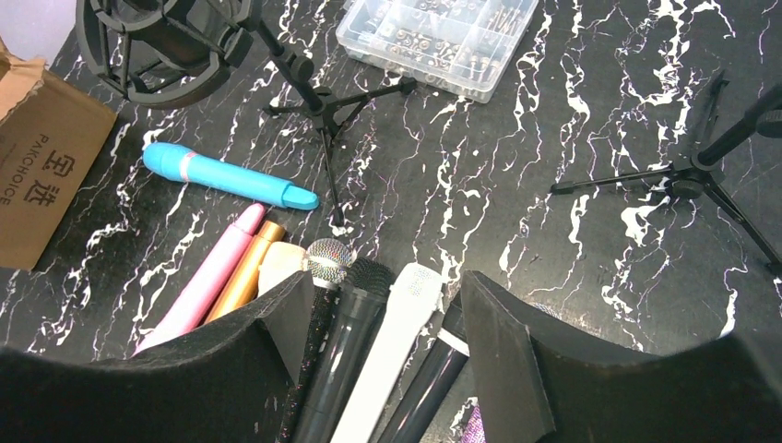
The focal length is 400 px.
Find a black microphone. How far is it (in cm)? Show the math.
Position in the image: (435, 377)
Edges: (419, 368), (451, 385)
Apparent size = √((451 - 419)² + (385 - 368)²) = 36 px
Real size ≈ 3.2 cm
Depth = focal length × real size / apparent size = 400 × 3.2 / 36 = 35.6 cm
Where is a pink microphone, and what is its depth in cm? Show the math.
Position in the image: (185, 314)
Edges: (193, 276), (217, 294)
Apparent size = √((217 - 193)² + (294 - 276)²) = 30 px
Real size ≈ 3.4 cm
Depth = focal length × real size / apparent size = 400 × 3.4 / 30 = 45.3 cm
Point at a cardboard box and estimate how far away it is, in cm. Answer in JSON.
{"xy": [55, 120], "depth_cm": 49.9}
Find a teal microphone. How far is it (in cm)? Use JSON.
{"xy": [171, 161], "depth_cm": 47.8}
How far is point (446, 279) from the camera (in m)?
0.414
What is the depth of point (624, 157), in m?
0.408
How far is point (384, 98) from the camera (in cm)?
48.9
